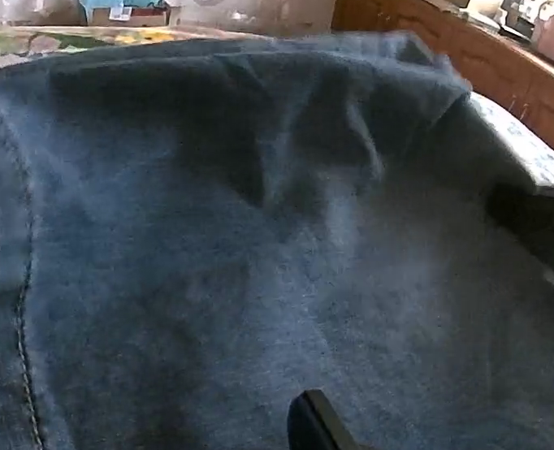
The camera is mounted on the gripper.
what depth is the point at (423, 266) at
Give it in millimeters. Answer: Estimated at 193 millimeters.
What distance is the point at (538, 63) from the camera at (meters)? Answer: 1.406 meters from the camera.
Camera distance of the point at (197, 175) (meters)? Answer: It's roughly 0.180 meters from the lens.
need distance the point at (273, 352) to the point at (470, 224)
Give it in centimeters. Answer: Straight line: 12.8 centimeters.
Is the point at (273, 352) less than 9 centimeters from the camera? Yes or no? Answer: No.
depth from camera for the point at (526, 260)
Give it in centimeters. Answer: That's 21.7 centimeters.
